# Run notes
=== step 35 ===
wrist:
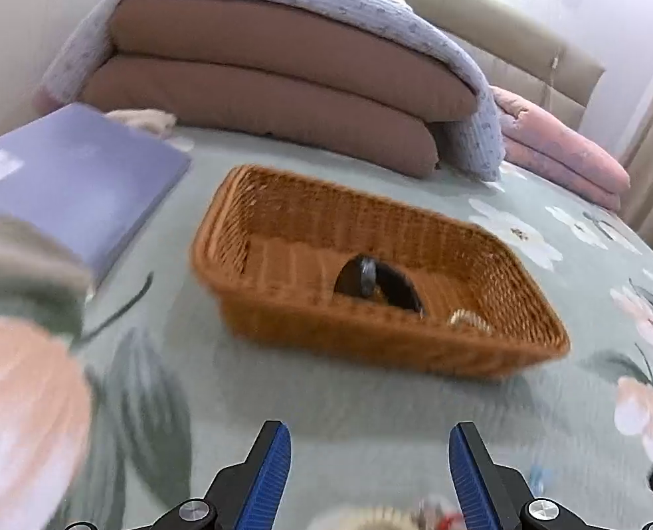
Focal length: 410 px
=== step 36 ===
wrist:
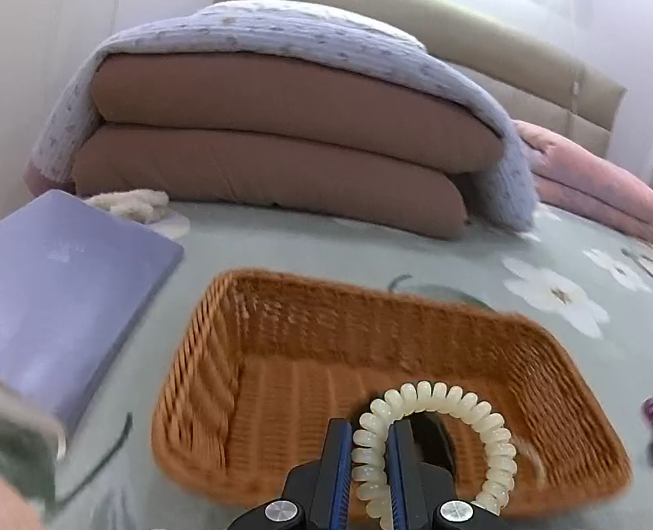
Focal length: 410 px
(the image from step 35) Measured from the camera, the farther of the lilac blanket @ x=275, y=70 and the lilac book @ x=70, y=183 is the lilac blanket.
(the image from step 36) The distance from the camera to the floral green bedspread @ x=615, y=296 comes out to 61 centimeters.
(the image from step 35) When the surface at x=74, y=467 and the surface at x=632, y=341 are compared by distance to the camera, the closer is the surface at x=74, y=467.
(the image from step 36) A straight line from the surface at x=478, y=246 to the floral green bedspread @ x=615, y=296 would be 28 centimeters long.
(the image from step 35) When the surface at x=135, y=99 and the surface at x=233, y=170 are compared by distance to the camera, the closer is the surface at x=233, y=170.
